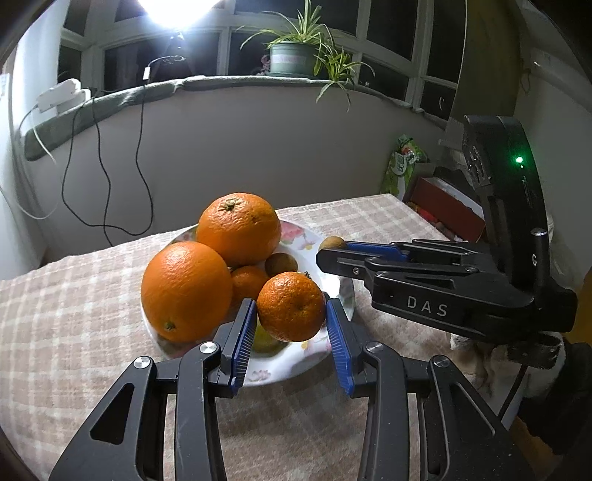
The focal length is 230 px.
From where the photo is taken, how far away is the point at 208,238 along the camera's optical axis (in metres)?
0.17

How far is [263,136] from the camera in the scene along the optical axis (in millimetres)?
508

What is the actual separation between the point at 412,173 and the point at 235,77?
63.5 centimetres

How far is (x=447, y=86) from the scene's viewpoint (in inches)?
45.43

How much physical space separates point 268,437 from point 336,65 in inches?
22.57

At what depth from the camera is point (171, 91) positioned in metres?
0.34

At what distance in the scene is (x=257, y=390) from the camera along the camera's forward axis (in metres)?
0.14

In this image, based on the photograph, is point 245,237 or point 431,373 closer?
point 431,373

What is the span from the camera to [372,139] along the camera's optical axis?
2.179 ft

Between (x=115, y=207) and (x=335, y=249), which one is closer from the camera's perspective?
(x=335, y=249)

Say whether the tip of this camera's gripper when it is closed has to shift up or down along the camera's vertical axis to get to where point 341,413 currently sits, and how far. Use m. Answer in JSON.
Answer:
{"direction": "down", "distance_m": 0.083}

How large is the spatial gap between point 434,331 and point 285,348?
15.0 cm

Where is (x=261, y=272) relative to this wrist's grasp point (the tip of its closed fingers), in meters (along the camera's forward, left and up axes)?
(0.045, 0.024, 0.015)

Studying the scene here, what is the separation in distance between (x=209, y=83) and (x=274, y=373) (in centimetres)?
51.4

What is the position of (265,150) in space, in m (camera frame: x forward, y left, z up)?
(0.533, 0.066, 0.243)

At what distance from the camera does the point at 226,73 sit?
0.89 m

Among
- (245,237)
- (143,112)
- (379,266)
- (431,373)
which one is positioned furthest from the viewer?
(143,112)

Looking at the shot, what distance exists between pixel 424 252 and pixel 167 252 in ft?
0.59

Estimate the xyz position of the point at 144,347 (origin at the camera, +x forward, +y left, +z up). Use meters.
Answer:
(0.146, 0.121, -0.083)

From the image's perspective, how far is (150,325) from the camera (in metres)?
0.13

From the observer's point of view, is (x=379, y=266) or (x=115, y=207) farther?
(x=115, y=207)

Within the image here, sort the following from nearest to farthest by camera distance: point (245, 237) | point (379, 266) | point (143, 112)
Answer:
point (379, 266), point (245, 237), point (143, 112)

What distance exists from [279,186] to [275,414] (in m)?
0.57

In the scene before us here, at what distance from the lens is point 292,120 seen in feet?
1.68

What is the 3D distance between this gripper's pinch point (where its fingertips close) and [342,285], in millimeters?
69

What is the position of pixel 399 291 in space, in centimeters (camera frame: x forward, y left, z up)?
(8.8, -4.6, -1.9)

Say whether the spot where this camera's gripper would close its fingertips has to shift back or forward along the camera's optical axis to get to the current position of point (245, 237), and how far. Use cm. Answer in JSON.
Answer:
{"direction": "forward", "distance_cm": 3.9}
